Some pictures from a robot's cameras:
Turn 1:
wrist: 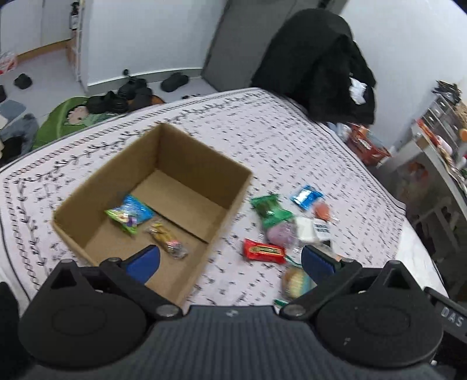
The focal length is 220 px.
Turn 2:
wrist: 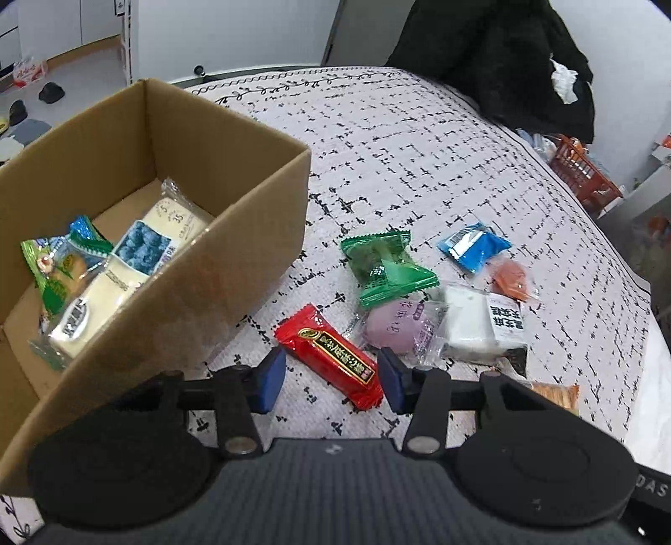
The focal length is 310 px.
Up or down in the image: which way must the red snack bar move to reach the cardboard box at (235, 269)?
up
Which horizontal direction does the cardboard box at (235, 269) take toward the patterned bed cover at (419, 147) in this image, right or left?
right
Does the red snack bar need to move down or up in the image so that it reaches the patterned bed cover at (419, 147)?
up
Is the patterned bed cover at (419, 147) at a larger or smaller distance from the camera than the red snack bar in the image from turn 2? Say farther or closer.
farther
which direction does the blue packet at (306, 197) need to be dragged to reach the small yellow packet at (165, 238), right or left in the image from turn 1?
left
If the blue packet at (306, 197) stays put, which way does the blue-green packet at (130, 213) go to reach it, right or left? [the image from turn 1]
right
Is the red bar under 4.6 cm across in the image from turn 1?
Yes
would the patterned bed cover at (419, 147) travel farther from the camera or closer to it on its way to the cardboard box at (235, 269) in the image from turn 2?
closer
